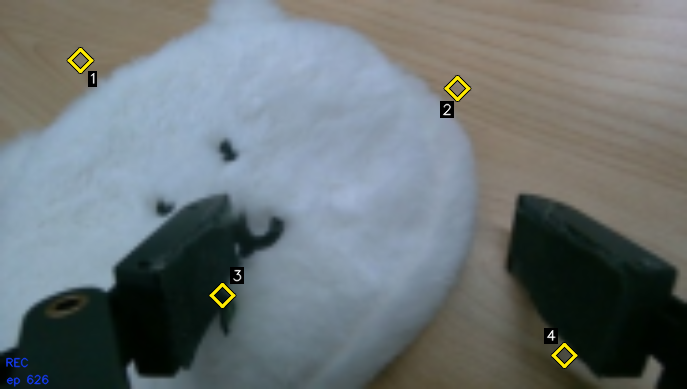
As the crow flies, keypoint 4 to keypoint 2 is 9.3 centimetres.
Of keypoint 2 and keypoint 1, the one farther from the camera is keypoint 1.
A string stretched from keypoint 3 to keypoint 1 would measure 19.6 centimetres.
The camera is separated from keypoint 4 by 8.9 centimetres.
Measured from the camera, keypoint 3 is 8.0 centimetres away.
